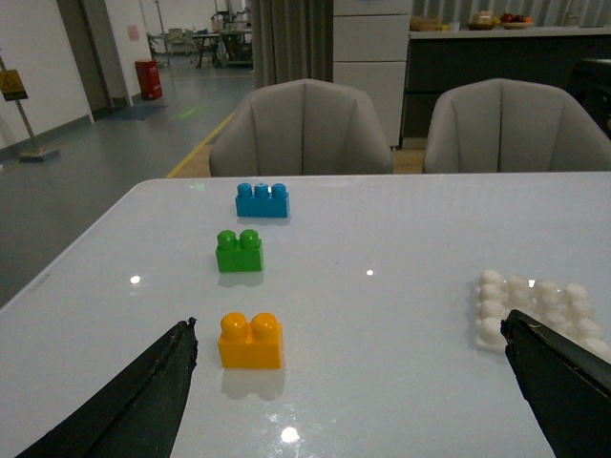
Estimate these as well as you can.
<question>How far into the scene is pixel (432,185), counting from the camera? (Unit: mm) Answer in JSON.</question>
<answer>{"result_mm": 842}</answer>
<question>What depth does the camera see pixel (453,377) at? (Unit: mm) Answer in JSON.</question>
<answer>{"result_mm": 390}</answer>
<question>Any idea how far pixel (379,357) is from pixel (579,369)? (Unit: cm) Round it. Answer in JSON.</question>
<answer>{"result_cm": 36}</answer>
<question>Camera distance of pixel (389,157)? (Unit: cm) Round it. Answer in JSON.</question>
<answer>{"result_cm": 95}</answer>
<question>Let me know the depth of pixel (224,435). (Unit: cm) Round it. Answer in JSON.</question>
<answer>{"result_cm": 34}</answer>
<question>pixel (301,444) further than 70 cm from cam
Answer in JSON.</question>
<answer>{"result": false}</answer>
